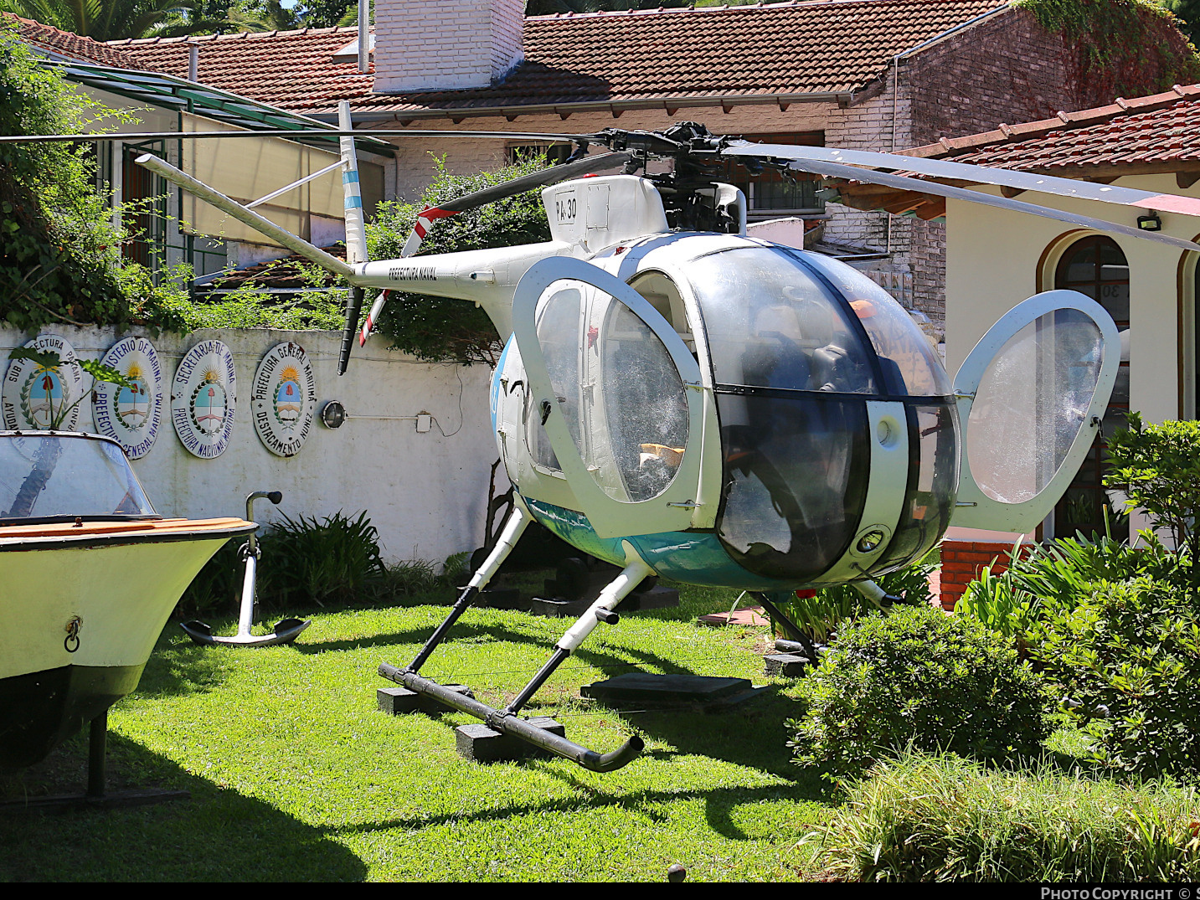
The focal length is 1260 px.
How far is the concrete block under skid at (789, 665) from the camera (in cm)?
791.0
